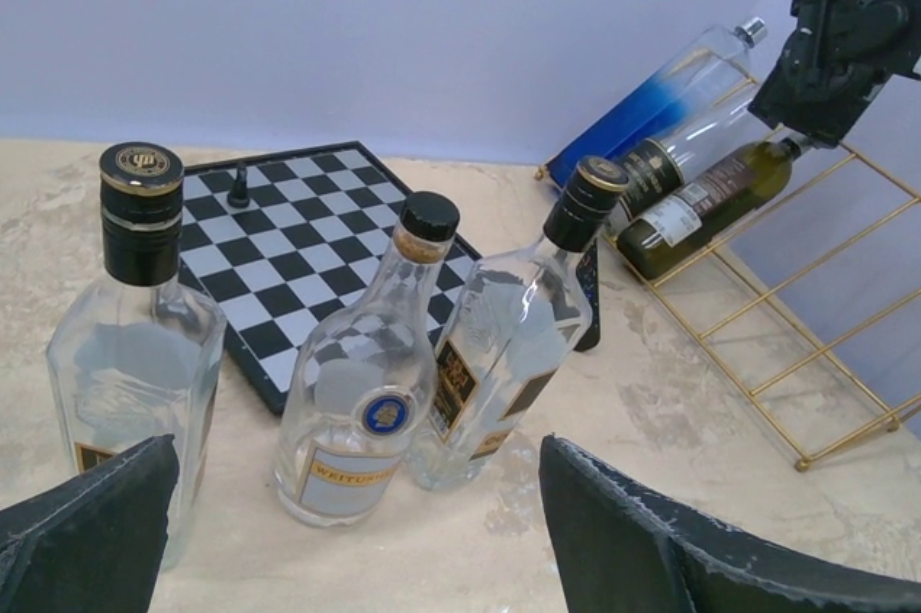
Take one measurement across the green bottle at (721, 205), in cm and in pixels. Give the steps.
Real size ≈ 6.7 cm
Opposite edges: (701, 176), (733, 222)
Apparent size = √((733 - 701)² + (222 - 176)²) = 56 px
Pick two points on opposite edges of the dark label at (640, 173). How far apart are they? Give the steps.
Real size ≈ 6.9 cm
Opposite edges: (627, 155), (659, 200)
Apparent size = √((659 - 627)² + (200 - 155)²) = 55 px
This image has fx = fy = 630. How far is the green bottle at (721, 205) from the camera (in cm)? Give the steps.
Depth = focal length × real size / apparent size = 630 × 6.7 / 56 = 75.4 cm
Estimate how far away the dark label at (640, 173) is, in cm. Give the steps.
Depth = focal length × real size / apparent size = 630 × 6.9 / 55 = 79.0 cm
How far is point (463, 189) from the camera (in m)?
0.830
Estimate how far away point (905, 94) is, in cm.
74.2
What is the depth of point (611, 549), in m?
0.109
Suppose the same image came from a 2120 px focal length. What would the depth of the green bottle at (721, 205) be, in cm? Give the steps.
Depth = focal length × real size / apparent size = 2120 × 6.7 / 56 = 253.6 cm
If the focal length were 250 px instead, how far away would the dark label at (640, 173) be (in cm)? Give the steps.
Depth = focal length × real size / apparent size = 250 × 6.9 / 55 = 31.4 cm
